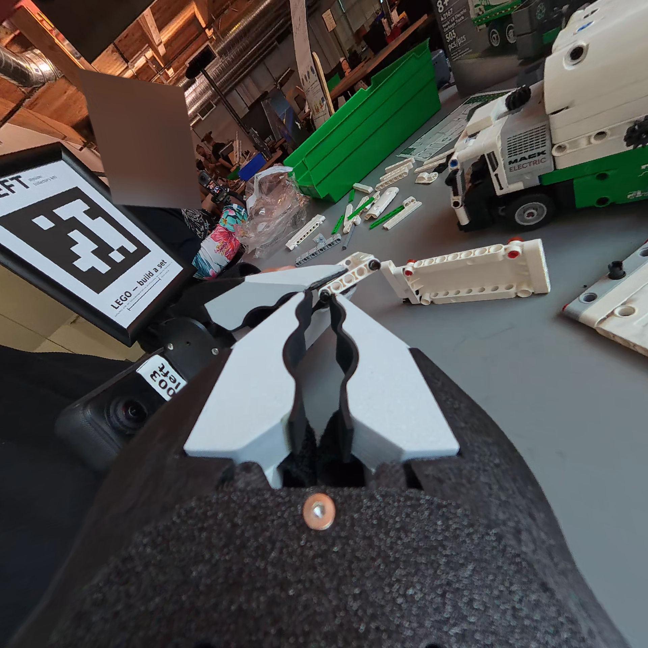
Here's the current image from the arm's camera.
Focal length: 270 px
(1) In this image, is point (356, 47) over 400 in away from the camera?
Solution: No.
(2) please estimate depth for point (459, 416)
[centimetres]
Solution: 7.2 cm.
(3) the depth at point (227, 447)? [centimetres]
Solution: 6.4 cm.
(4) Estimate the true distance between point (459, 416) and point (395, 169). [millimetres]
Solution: 480 mm.
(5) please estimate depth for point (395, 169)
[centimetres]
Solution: 45.2 cm.
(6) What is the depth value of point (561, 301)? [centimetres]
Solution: 15.8 cm.
